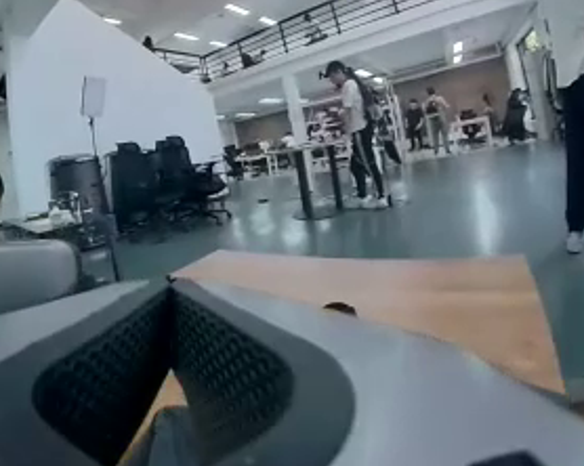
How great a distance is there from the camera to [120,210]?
343.7cm

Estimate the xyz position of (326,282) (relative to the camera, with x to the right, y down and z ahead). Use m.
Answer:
(0.097, 0.137, 0.952)

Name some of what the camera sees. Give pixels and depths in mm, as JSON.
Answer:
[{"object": "table", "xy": [398, 307], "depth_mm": 770}]

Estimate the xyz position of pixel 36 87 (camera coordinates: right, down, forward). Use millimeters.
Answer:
(-2610, -1411, 2318)

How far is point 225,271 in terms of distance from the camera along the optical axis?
1.109 meters

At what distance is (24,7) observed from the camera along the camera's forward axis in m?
1.528

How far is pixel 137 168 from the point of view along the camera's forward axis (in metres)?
3.441

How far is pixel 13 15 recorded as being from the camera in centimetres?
164.5

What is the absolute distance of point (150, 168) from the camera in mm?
3594

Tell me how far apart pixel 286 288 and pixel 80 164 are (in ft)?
9.854

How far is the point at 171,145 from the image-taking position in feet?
12.348

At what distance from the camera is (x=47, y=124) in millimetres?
2532
